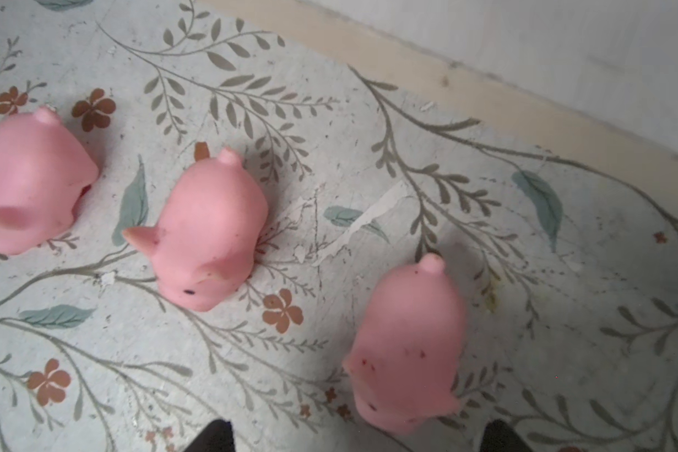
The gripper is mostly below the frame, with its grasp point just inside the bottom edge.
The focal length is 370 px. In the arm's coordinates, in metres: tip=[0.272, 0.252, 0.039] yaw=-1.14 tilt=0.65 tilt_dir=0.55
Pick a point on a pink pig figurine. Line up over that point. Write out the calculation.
Pink pig figurine: pixel (401, 362)
Where the gripper would land: (359, 419)
Error right in the picture ≈ 0.012 m
Error up in the picture ≈ 0.017 m
Picture right, in the arm's axes = (cos(yaw), sin(yaw)) = (cos(-1.14), sin(-1.14)) = (0.418, -0.909)
Picture up, in the arm's axes = (-sin(yaw), cos(yaw)) = (0.909, 0.418)
Move = error right * picture right + error up * picture up = 0.012 * (0.418, -0.909) + 0.017 * (0.909, 0.418) = (0.020, -0.004) m
Goal = tip + move = (0.272, 0.252) + (0.020, -0.004) = (0.292, 0.248) m
Length of the move = sqrt(0.020^2 + (-0.004)^2) = 0.02040 m
Already lined up (within 0.02 m)? 0.02040 >= 0.02, so no
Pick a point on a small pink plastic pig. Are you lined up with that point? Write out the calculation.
Small pink plastic pig: pixel (20, 185)
Where the gripper would land: (359, 419)
Error right in the picture ≈ -0.108 m
Error up in the picture ≈ 0.067 m
Picture right, in the arm's axes = (cos(yaw), sin(yaw)) = (cos(-1.14), sin(-1.14)) = (0.418, -0.909)
Picture up, in the arm's axes = (-sin(yaw), cos(yaw)) = (0.909, 0.418)
Move = error right * picture right + error up * picture up = -0.108 * (0.418, -0.909) + 0.067 * (0.909, 0.418) = (0.016, 0.126) m
Goal = tip + move = (0.272, 0.252) + (0.016, 0.126) = (0.288, 0.378) m
Length of the move = sqrt(0.016^2 + 0.126^2) = 0.127 m
Lined up (within 0.02 m)? 0.127 >= 0.02, so no
